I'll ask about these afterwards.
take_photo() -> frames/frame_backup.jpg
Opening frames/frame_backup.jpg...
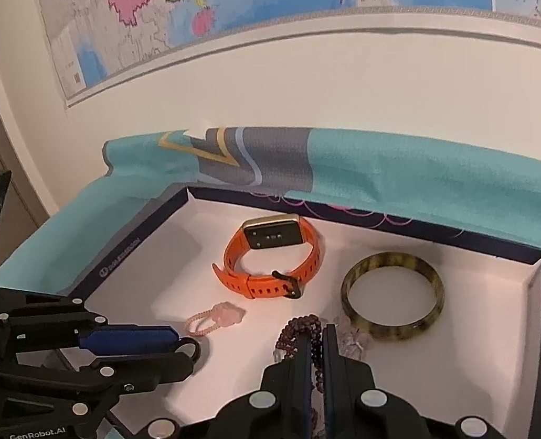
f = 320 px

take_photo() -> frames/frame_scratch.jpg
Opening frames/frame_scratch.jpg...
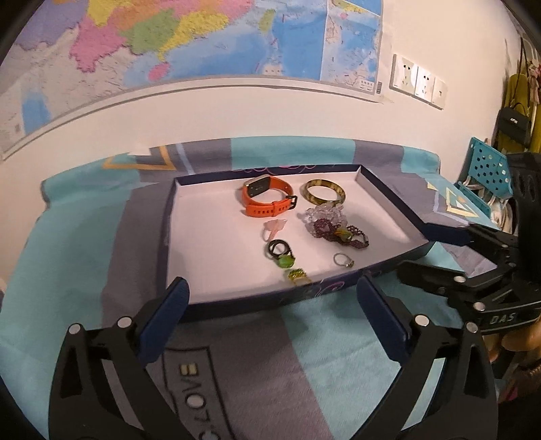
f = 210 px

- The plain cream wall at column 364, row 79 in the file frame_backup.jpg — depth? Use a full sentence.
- Along the camera's viewing axis, the plain cream wall at column 364, row 79 in the file frame_backup.jpg is 25.0 centimeters out.
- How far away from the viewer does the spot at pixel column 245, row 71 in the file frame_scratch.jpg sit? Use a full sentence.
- Looking through the camera, the spot at pixel column 245, row 71 in the file frame_scratch.jpg is about 27.5 centimeters away.
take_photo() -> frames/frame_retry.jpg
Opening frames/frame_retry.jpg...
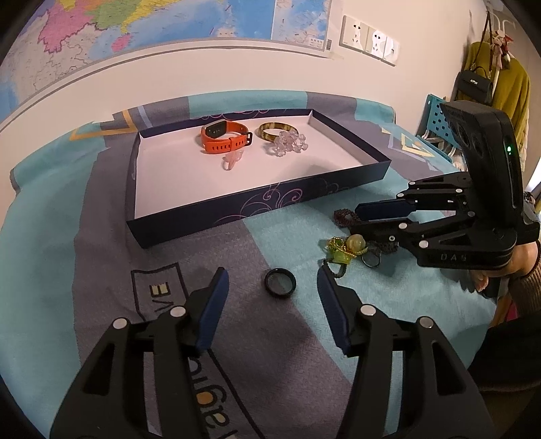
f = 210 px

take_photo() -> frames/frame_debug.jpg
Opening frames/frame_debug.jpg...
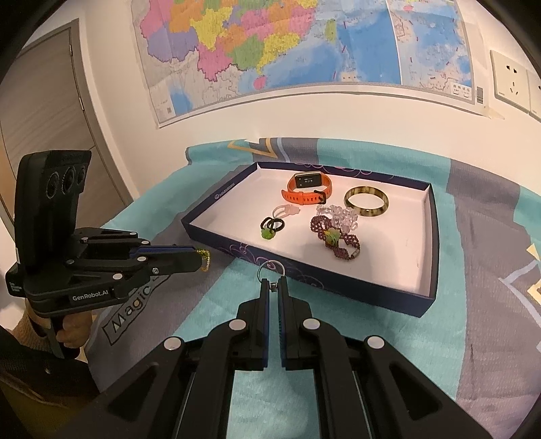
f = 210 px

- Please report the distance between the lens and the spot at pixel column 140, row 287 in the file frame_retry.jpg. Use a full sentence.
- The spot at pixel column 140, row 287 in the file frame_retry.jpg has a depth from the camera of 12.2 centimeters.
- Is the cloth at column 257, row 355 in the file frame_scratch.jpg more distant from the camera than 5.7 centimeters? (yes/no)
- yes
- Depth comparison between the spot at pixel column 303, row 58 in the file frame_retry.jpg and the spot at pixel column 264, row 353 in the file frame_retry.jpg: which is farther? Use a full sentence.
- Between the spot at pixel column 303, row 58 in the file frame_retry.jpg and the spot at pixel column 264, row 353 in the file frame_retry.jpg, the more distant from the lens is the spot at pixel column 303, row 58 in the file frame_retry.jpg.
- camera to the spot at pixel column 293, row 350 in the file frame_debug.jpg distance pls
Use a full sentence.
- The range from the camera to the spot at pixel column 293, row 350 in the file frame_debug.jpg is 7.0 centimeters.
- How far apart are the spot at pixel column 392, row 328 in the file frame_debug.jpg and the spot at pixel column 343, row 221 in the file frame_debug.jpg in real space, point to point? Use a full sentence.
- The spot at pixel column 343, row 221 in the file frame_debug.jpg lies at a distance from the spot at pixel column 392, row 328 in the file frame_debug.jpg of about 12.8 centimeters.
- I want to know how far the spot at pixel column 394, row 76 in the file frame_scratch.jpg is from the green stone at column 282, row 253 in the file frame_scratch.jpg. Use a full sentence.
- The straight-line distance between the spot at pixel column 394, row 76 in the file frame_scratch.jpg and the green stone at column 282, row 253 in the file frame_scratch.jpg is 45.3 centimeters.
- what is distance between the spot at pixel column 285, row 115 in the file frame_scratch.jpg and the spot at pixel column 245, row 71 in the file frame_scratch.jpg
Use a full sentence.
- The distance separating the spot at pixel column 285, row 115 in the file frame_scratch.jpg and the spot at pixel column 245, row 71 in the file frame_scratch.jpg is roughly 11.0 centimeters.
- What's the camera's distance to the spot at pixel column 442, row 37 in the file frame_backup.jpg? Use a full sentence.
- The photo places the spot at pixel column 442, row 37 in the file frame_backup.jpg at a depth of 19.0 centimeters.
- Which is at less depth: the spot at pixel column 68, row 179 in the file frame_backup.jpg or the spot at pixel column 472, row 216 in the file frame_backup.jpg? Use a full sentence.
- From the camera's viewpoint, the closer of the spot at pixel column 68, row 179 in the file frame_backup.jpg and the spot at pixel column 472, row 216 in the file frame_backup.jpg is the spot at pixel column 472, row 216 in the file frame_backup.jpg.
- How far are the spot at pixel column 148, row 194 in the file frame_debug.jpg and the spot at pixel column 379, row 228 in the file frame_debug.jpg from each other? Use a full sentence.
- The spot at pixel column 148, row 194 in the file frame_debug.jpg and the spot at pixel column 379, row 228 in the file frame_debug.jpg are 52.0 centimeters apart.
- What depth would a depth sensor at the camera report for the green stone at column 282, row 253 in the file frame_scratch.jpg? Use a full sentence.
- The camera is separated from the green stone at column 282, row 253 in the file frame_scratch.jpg by 20.2 centimeters.
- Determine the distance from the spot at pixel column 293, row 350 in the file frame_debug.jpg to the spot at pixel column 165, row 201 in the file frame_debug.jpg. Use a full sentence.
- The straight-line distance between the spot at pixel column 293, row 350 in the file frame_debug.jpg and the spot at pixel column 165, row 201 in the file frame_debug.jpg is 42.5 centimeters.
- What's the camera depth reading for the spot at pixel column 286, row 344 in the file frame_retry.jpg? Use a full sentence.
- Looking through the camera, the spot at pixel column 286, row 344 in the file frame_retry.jpg is about 11.3 centimeters away.
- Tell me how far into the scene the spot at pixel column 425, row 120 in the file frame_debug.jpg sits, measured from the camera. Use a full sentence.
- The spot at pixel column 425, row 120 in the file frame_debug.jpg is at a depth of 23.2 centimeters.
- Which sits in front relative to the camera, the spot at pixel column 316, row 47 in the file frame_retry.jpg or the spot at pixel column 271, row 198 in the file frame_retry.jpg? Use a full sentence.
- When the spot at pixel column 316, row 47 in the file frame_retry.jpg and the spot at pixel column 271, row 198 in the file frame_retry.jpg are compared by distance to the camera, the closer is the spot at pixel column 271, row 198 in the file frame_retry.jpg.
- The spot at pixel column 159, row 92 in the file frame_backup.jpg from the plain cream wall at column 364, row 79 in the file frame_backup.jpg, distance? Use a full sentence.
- Between the spot at pixel column 159, row 92 in the file frame_backup.jpg and the plain cream wall at column 364, row 79 in the file frame_backup.jpg, the distance is 29.1 centimeters.
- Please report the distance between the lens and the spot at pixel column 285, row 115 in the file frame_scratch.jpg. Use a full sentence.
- The distance between the camera and the spot at pixel column 285, row 115 in the file frame_scratch.jpg comes out to 34.4 centimeters.
